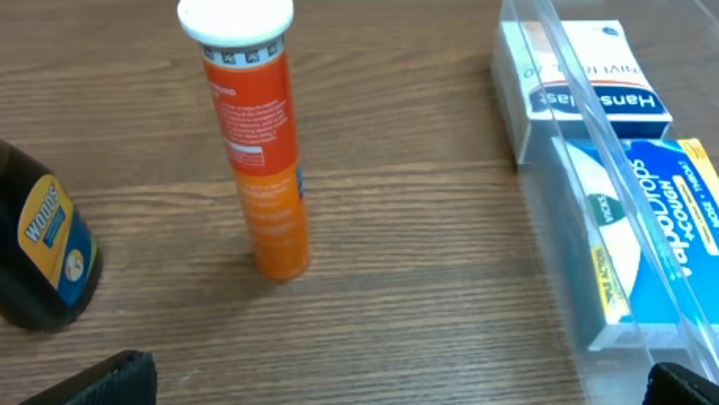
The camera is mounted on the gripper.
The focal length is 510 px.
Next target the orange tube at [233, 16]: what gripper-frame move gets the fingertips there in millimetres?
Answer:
48 left / 55 up / 89 forward
